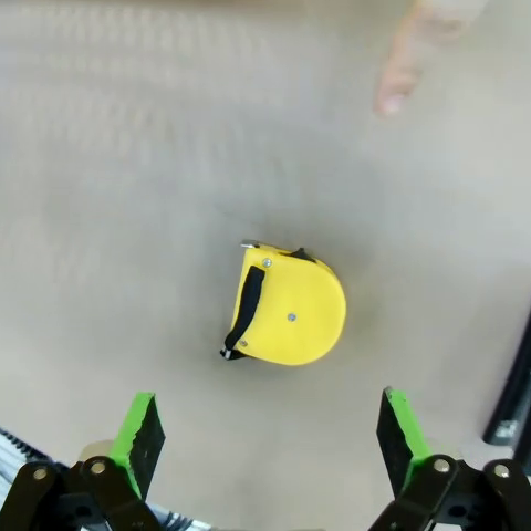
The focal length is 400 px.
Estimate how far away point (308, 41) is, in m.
0.190
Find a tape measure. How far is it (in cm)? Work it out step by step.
Pixel: (288, 310)
Edge pixels: (236, 299), (345, 314)
Size in the image = √((345 - 236)² + (314 - 299)²) = 110 px
Actual size ≈ 5.6 cm
Distance from the camera = focal length × actual size / size in the image = 400 × 5.6 / 110 = 20.4 cm
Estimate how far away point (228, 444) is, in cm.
24.8
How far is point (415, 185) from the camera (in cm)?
20.3
